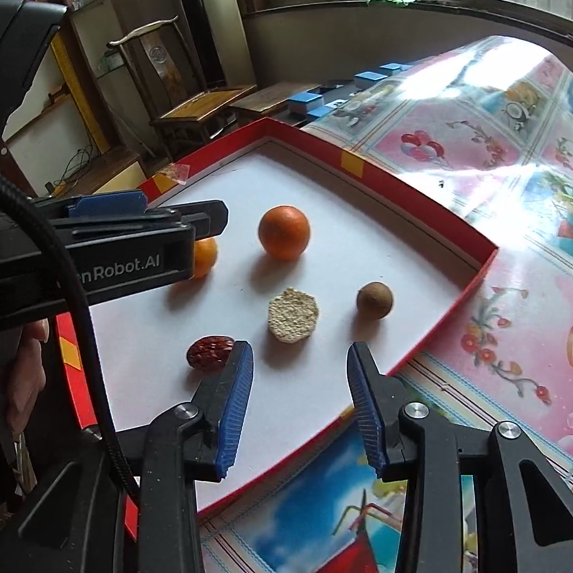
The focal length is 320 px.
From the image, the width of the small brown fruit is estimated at 0.021 m.
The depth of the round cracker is 0.171 m.
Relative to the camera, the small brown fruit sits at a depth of 0.168 m.
